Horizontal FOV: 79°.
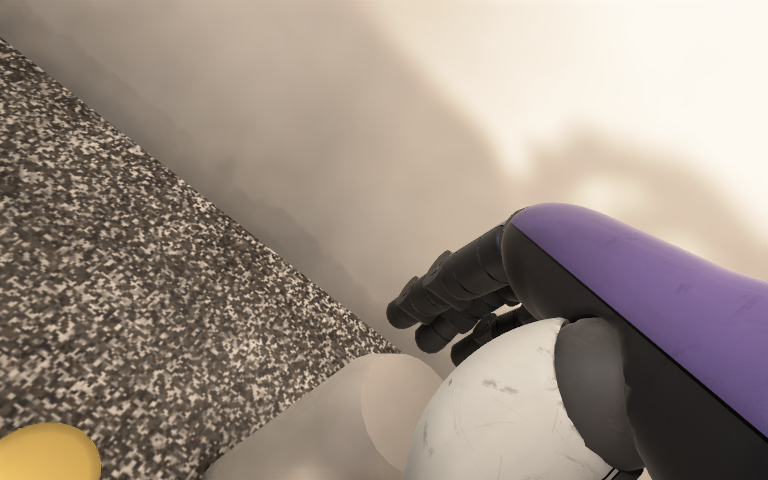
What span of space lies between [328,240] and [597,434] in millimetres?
576

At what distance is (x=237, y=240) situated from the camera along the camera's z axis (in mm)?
564

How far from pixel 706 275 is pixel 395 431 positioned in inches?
6.65

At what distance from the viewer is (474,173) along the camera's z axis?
0.533m

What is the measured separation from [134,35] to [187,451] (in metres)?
0.495

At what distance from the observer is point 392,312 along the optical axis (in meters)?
0.338

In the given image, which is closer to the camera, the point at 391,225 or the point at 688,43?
the point at 688,43

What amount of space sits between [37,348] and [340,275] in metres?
0.387

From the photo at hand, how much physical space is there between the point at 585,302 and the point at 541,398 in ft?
0.104

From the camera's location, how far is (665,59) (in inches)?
16.07

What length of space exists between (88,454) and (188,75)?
1.539 ft

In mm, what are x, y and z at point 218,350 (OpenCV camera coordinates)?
(-170, 113, 477)

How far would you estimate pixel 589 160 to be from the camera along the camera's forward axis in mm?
480

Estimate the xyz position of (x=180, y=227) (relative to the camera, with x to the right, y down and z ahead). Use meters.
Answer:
(-0.232, -0.014, 0.530)

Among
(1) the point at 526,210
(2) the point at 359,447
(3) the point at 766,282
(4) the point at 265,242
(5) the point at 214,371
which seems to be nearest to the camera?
(3) the point at 766,282

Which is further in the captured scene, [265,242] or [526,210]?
[265,242]

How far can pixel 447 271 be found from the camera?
0.872 feet

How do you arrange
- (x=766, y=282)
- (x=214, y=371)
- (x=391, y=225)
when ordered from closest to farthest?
(x=766, y=282) < (x=214, y=371) < (x=391, y=225)

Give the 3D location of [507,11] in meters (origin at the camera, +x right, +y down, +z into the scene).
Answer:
(0.114, -0.210, 0.428)

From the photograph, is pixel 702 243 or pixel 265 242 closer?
pixel 702 243

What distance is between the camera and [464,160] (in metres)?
0.528

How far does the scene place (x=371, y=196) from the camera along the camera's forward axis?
0.600 meters

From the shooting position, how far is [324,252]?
0.687 meters
